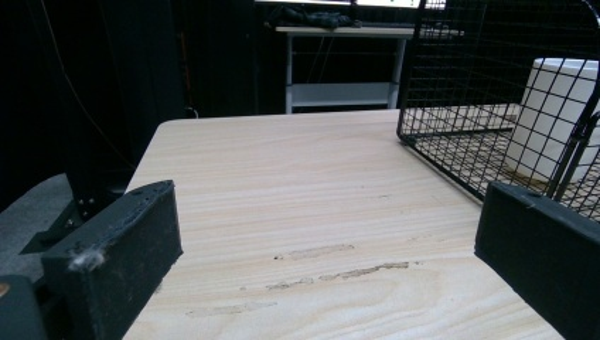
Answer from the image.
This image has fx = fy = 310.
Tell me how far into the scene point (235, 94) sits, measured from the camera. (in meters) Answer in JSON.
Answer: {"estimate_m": 1.934}
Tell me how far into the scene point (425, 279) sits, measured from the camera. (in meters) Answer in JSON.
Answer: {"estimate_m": 0.194}
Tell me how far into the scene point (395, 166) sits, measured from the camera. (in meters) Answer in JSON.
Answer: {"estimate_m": 0.338}
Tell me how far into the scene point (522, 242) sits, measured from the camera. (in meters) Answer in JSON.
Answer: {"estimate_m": 0.069}
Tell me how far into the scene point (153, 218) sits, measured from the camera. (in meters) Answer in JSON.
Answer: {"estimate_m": 0.073}
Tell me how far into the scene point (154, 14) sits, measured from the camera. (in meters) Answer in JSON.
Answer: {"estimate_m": 1.076}
